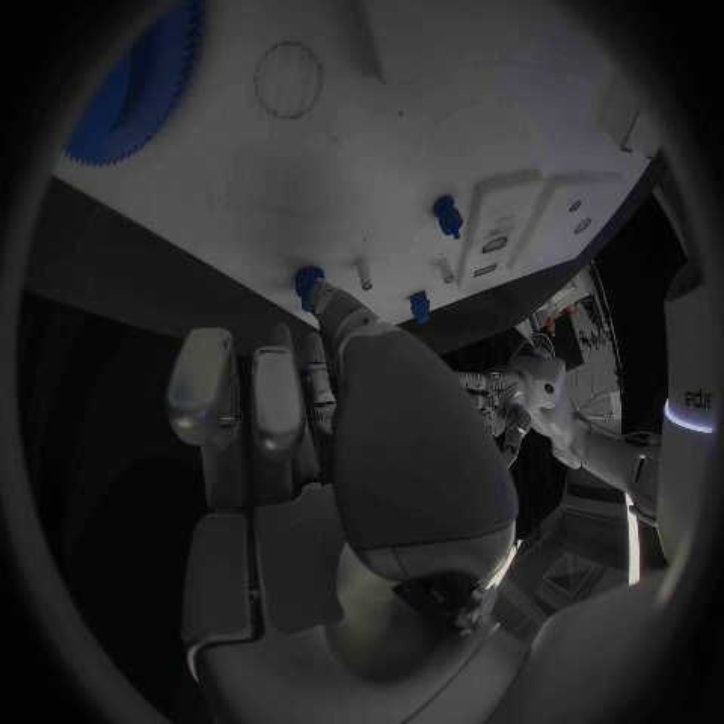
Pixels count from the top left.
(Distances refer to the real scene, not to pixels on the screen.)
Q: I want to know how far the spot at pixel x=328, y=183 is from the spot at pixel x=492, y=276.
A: 21.2 centimeters.
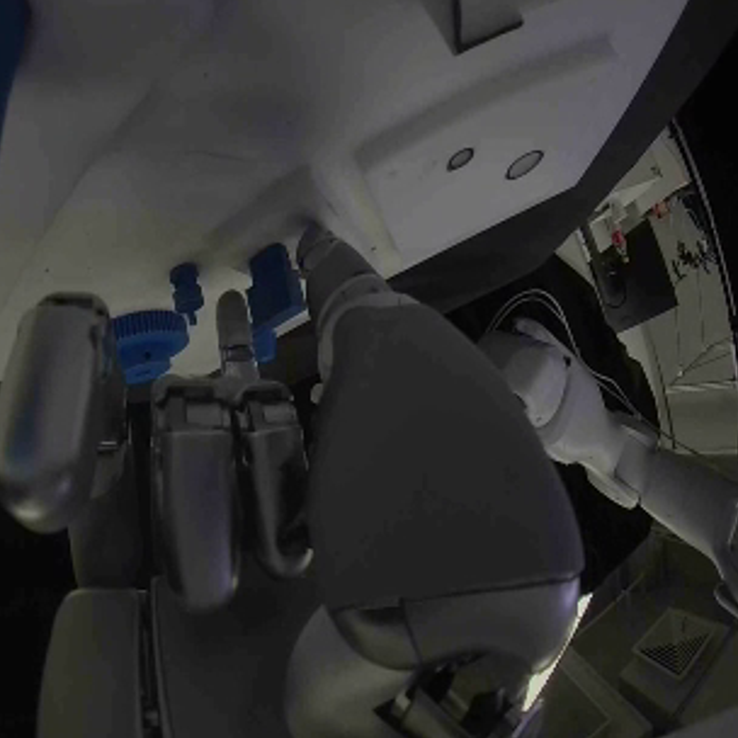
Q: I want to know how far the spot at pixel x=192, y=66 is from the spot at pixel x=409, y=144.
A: 7.8 centimeters.
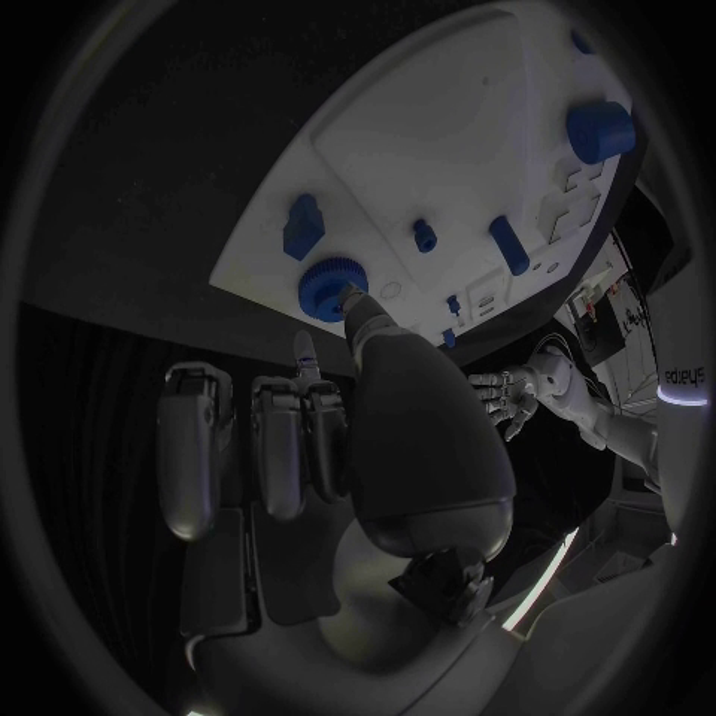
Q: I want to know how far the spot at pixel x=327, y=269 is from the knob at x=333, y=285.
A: 1.2 centimeters.
